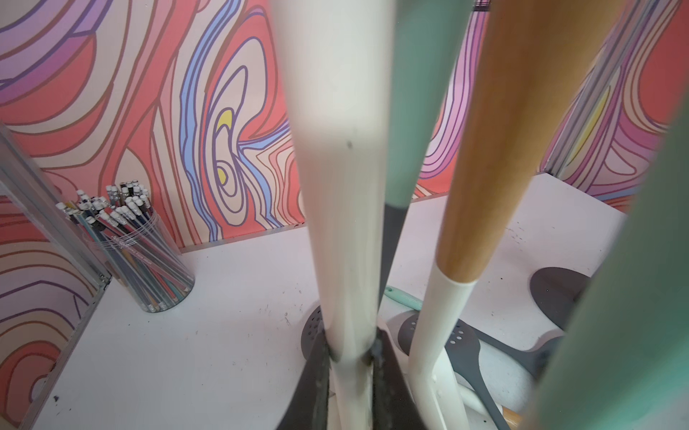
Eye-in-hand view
<question>nearer the camera? point 239,46 or point 95,200</question>
<answer>That's point 95,200.</answer>
<question>Does point 195,41 appear closer to the camera than point 223,149 in this picture?</question>
<answer>Yes</answer>
<question>i need the depth for point 87,218
Report lengths in centimeters.</question>
<answer>I'd estimate 29.3 centimeters.</answer>
